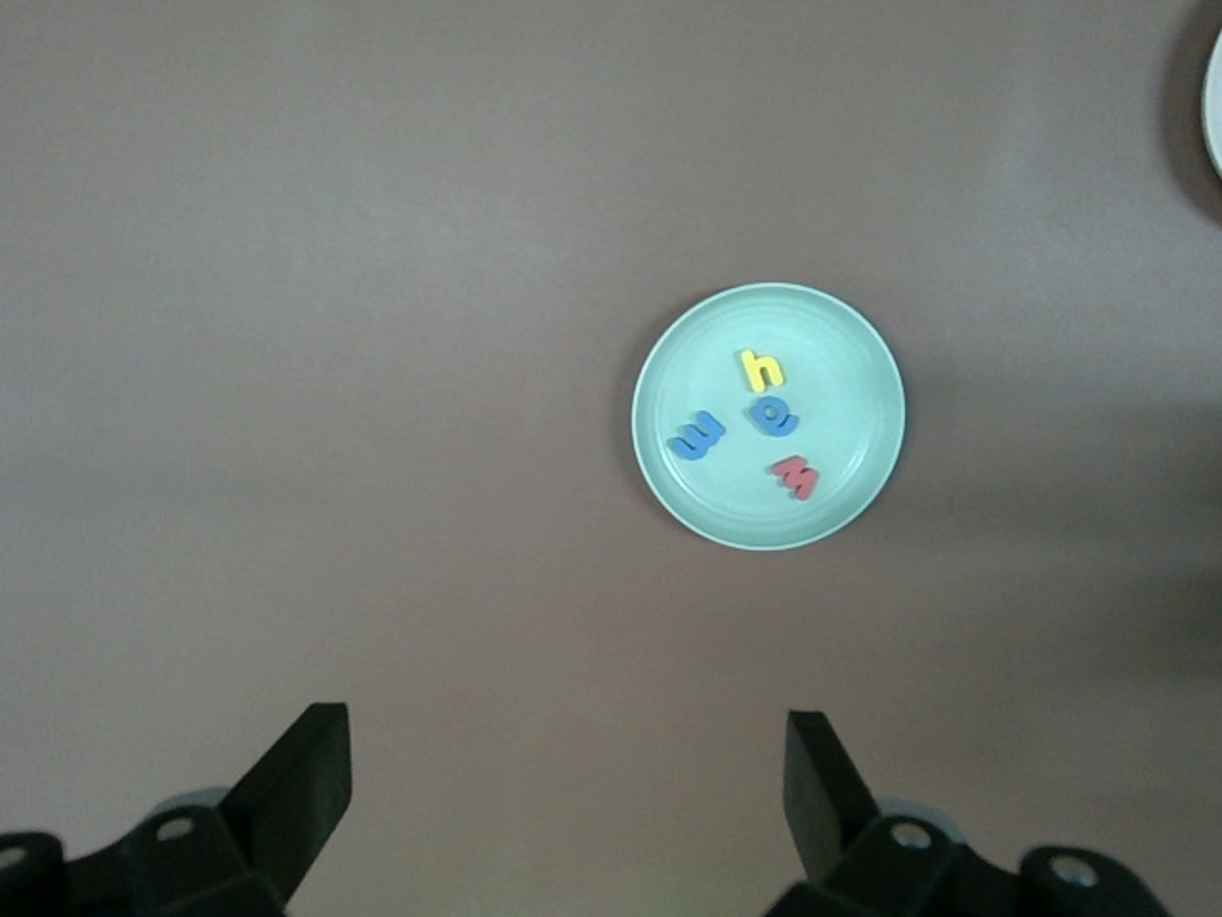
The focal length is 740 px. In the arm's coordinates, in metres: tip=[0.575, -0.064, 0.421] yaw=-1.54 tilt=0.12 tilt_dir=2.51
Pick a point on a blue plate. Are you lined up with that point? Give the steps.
Blue plate: pixel (770, 392)
Spot straight below the gripper: (641, 454)
Error right in the image ≈ 0.097 m
Error up in the image ≈ 0.044 m
Image right, in the arm's axes = (cos(yaw), sin(yaw)) = (cos(-1.54), sin(-1.54)) = (0.031, -1.000)
Image up, in the arm's axes = (-sin(yaw), cos(yaw)) = (1.000, 0.031)
Move = error right × image right + error up × image up = 0.097 × (0.031, -1.000) + 0.044 × (1.000, 0.031) = (0.047, -0.096) m
New position = tip + move = (0.575, -0.064) + (0.047, -0.096) = (0.622, -0.160) m
Distance to move = √(0.047² + (-0.096)²) = 0.107 m
Lined up (within 0.02 m)? 0.107 ≥ 0.02, so no
